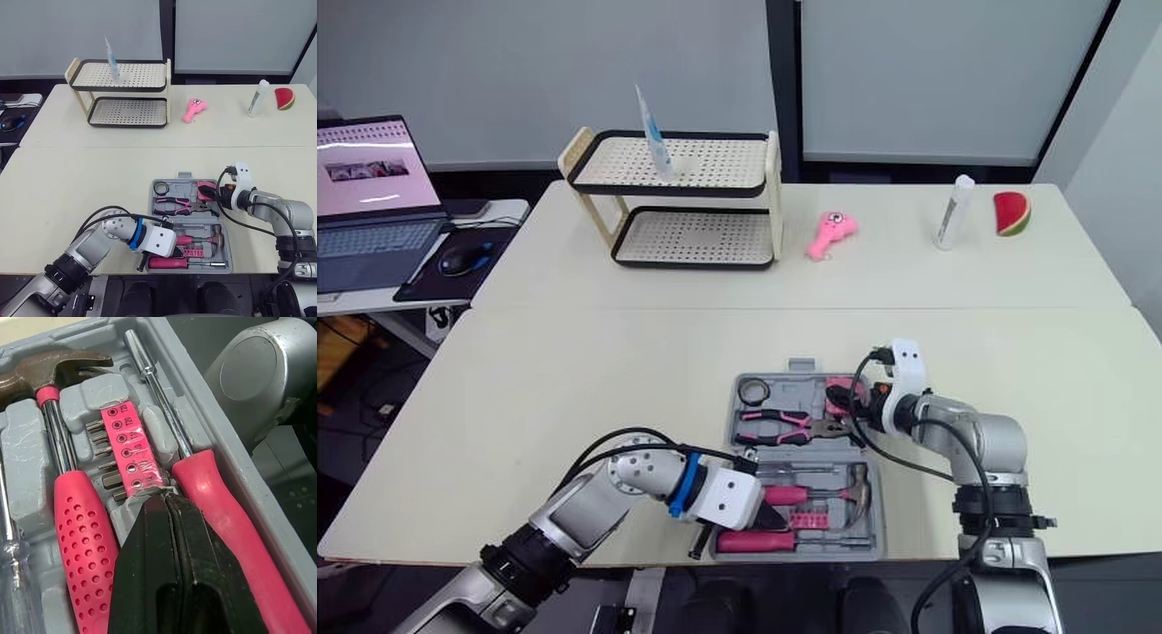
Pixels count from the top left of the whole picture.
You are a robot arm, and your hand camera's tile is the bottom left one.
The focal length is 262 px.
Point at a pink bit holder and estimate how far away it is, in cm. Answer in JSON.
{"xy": [128, 446], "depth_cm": 10.3}
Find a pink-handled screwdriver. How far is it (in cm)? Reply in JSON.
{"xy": [221, 508], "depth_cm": 8.9}
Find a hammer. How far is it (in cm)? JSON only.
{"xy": [56, 449], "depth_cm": 11.0}
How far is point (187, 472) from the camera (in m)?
0.097
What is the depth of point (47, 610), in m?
0.091
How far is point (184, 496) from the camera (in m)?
0.099
